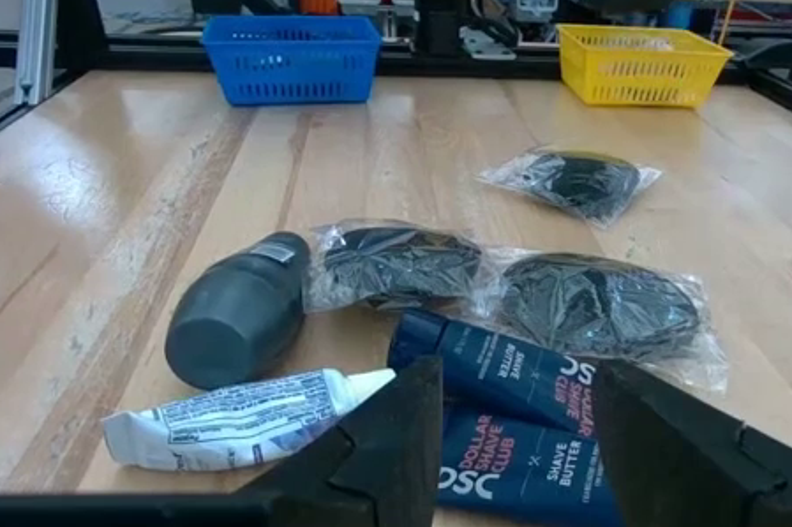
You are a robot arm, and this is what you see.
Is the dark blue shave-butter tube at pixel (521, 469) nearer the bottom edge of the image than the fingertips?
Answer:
Yes.
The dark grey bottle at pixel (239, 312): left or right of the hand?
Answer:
Left.
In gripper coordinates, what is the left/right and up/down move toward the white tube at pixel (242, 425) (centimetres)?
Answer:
Left by 8.5 centimetres and down by 6.0 centimetres.
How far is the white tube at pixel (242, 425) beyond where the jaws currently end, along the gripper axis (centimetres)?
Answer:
7.3 centimetres.
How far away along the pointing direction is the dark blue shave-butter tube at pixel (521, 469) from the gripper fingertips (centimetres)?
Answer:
6.2 centimetres.
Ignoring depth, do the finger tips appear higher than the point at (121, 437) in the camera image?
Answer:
Yes.
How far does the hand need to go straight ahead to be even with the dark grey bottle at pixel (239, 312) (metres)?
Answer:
0.097 metres.
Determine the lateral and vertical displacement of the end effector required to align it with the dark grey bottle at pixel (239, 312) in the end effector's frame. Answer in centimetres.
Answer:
Left by 9.1 centimetres and down by 2.8 centimetres.
